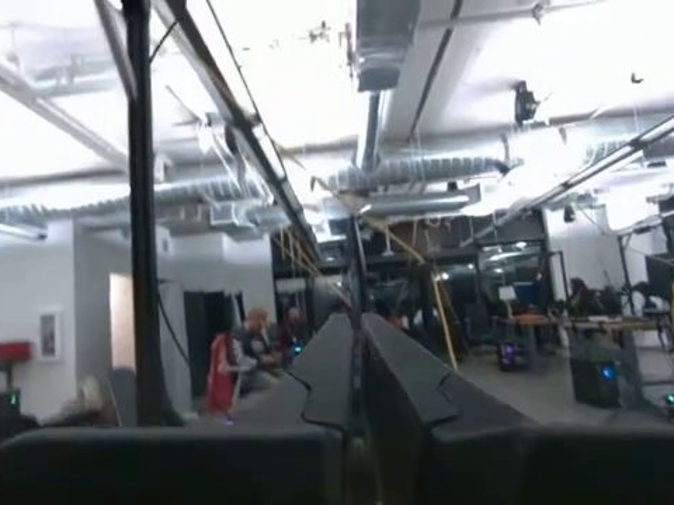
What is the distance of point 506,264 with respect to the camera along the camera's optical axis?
5.778 m

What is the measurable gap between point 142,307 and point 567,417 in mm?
4536

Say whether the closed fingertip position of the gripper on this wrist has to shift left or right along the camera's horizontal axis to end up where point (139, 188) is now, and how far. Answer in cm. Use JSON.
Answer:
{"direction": "left", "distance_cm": 36.5}

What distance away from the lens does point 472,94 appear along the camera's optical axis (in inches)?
156.36

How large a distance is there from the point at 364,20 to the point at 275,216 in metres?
3.116

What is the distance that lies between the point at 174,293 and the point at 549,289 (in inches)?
175.35

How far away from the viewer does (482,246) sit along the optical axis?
5.851 metres

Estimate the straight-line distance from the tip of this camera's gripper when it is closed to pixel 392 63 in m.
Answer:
3.002

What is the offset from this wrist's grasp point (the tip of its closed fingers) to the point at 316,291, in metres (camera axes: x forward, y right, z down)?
(4.946, -0.238, 0.409)

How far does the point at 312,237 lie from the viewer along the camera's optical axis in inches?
203.90

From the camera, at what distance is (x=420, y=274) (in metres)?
5.208

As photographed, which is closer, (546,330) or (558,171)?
(558,171)

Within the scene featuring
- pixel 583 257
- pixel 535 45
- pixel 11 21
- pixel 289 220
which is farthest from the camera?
pixel 583 257

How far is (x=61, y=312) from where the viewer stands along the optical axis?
4985 millimetres

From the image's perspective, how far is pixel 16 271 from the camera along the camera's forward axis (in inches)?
196.11

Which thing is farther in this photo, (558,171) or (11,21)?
(558,171)

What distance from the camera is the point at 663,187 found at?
5378 mm

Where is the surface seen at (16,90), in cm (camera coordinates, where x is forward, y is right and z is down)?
(279.1, -205.7, -104.1)

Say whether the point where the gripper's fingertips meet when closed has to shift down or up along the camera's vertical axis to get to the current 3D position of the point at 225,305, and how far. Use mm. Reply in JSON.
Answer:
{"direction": "down", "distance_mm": 574}

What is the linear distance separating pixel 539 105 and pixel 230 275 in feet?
11.721

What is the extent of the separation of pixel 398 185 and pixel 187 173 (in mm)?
2311

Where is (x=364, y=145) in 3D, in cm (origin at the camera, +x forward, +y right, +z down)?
(423.8, 24.7, -99.4)

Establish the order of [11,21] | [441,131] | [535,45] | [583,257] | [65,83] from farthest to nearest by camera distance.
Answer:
[583,257] > [441,131] > [535,45] > [65,83] > [11,21]

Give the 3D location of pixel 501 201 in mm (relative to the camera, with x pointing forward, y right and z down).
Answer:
(5630, 1995, -623)

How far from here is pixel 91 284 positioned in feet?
17.106

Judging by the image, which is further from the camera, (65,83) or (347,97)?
(347,97)

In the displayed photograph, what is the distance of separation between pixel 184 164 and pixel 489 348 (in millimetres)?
4248
